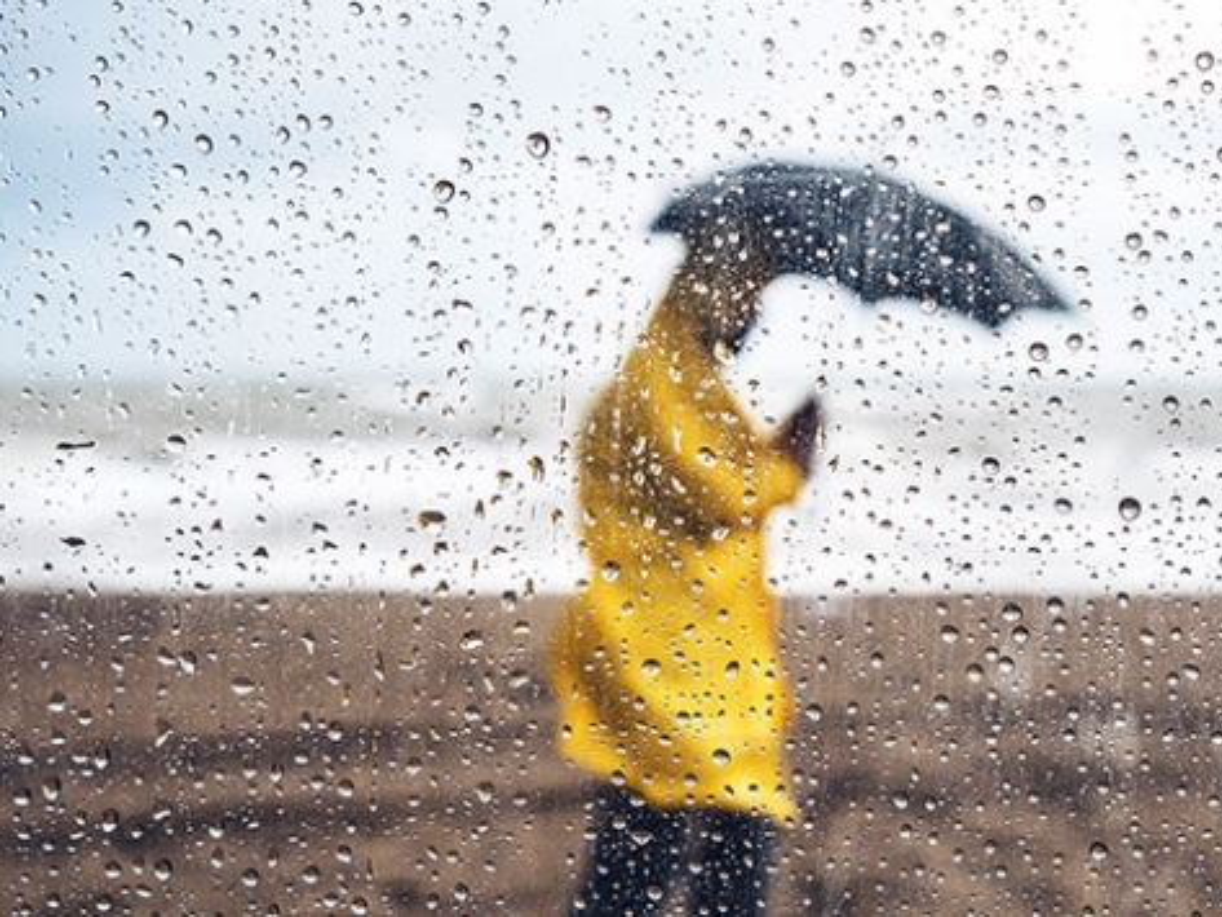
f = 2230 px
**Question:** What distance is the black umbrella at pixel column 859, row 236 from the camera at? Answer in m. Number only.
**Answer:** 4.13

**Question:** Depth reading at the yellow raincoat? Answer in m. Number only.
**Answer:** 4.20

**Question:** What distance is point column 623, row 696 from the camera at? Answer in m. Number only.
**Answer:** 4.20

